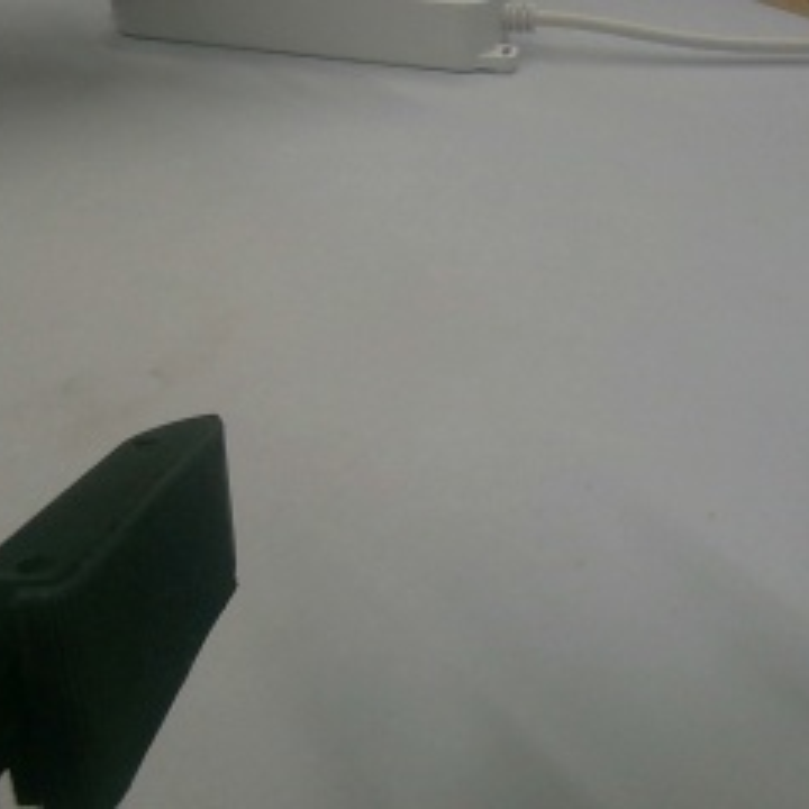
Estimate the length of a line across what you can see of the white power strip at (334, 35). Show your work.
Real size ≈ 19.5 cm
Endpoints: (129, 35), (503, 35)
Size in pixels = 503 − 129 = 374 px
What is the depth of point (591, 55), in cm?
37.7
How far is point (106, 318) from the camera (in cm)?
22.0
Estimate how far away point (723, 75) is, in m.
0.362
